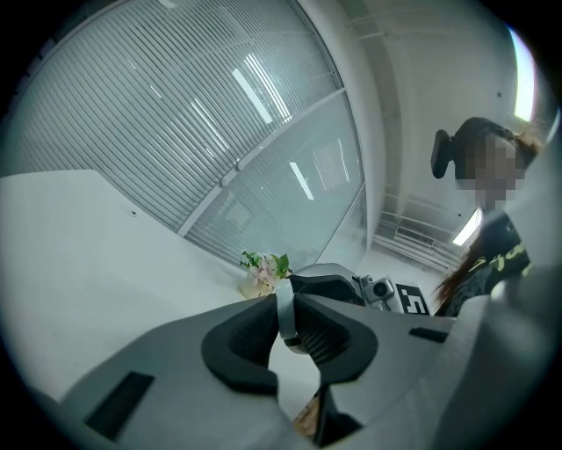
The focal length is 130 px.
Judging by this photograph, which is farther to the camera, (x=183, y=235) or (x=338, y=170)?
(x=338, y=170)

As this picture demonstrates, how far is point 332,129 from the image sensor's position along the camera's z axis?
0.829 meters

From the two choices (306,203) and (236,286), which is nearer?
(236,286)

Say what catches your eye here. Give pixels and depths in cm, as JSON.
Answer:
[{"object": "tape measure", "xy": [286, 309], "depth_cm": 9.5}]

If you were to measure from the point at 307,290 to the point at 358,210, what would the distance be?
180.1cm

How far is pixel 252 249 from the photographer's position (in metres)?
0.722

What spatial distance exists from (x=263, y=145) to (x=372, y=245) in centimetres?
360.8

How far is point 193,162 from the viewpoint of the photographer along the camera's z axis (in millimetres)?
415

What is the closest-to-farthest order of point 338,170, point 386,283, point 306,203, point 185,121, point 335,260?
point 386,283, point 185,121, point 306,203, point 338,170, point 335,260

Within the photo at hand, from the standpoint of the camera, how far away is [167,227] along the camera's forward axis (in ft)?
1.354

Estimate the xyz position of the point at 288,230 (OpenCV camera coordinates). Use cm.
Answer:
(3.9, 2.8, 86.0)

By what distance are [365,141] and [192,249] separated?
5.732 ft

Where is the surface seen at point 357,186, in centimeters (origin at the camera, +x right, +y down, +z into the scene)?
(87.2, -46.0, 138.2)

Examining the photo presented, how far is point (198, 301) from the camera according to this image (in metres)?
0.228

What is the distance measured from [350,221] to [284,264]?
136.1 centimetres

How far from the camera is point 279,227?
0.803m

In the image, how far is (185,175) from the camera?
412 mm

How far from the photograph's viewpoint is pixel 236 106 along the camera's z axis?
428 millimetres
